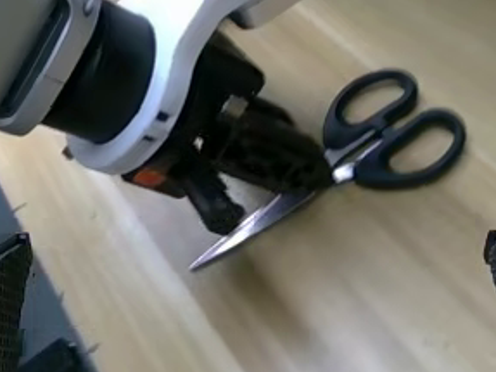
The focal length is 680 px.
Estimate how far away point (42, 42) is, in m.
0.208
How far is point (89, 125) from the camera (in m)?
0.233
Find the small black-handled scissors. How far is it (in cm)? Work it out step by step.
Location: (362, 147)
Endpoints: (324, 129), (464, 129)
Span in the image = 464 − 324 = 140 px
Real span ≈ 6.1 cm
Distance = focal length × real span / span in the image = 680 × 6.1 / 140 = 29.6 cm
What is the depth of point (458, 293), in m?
0.264
